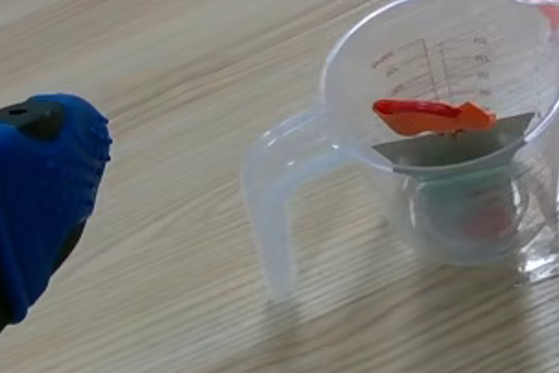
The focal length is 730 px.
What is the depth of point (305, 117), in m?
0.27
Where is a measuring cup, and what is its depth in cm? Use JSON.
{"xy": [467, 204], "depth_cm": 25.8}
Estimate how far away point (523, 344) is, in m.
0.28
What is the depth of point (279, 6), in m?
0.46
